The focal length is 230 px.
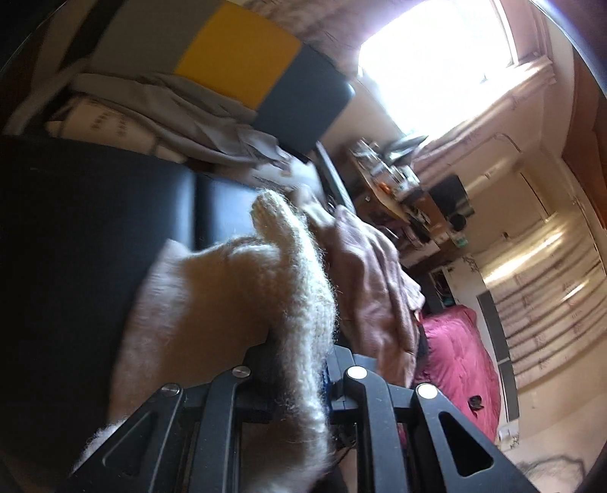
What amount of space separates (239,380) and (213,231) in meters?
0.352

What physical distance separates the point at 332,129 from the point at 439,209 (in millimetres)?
1408

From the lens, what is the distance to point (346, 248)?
0.485 metres

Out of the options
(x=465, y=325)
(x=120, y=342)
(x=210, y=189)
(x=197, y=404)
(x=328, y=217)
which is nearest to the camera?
(x=197, y=404)

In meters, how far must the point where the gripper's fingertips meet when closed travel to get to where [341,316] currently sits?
0.380

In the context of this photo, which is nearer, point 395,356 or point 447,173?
point 395,356

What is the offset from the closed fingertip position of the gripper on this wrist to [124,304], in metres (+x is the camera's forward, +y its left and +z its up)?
(0.098, 0.217, -0.015)

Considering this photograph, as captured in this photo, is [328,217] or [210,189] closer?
[210,189]

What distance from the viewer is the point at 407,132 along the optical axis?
1419mm

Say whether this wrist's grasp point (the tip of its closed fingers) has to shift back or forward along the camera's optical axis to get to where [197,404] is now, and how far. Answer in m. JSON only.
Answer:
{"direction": "back", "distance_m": 0.070}

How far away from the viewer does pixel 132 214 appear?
0.286 metres

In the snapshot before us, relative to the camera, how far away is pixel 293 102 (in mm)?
796

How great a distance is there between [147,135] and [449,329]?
1641mm

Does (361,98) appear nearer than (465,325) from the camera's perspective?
Yes

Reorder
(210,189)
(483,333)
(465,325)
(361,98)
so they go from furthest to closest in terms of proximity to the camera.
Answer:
(483,333), (465,325), (361,98), (210,189)

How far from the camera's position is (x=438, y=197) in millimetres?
2095

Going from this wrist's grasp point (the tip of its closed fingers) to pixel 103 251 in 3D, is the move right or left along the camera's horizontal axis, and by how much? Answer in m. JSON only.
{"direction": "left", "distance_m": 0.263}

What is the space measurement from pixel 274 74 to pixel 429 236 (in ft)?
5.796

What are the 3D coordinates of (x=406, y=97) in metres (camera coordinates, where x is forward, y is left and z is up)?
(1.152, -0.713, 1.108)

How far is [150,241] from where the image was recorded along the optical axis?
29.2 cm

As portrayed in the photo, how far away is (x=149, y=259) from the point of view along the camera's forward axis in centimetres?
27.9

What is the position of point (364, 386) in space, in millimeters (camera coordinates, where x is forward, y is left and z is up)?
(66, -21, -39)

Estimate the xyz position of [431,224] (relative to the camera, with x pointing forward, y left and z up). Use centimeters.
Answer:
(198.1, -125.9, 37.7)

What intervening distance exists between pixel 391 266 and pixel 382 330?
16.7cm

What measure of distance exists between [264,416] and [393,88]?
1.641 m

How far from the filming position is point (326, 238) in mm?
540

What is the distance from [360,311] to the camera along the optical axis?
467mm
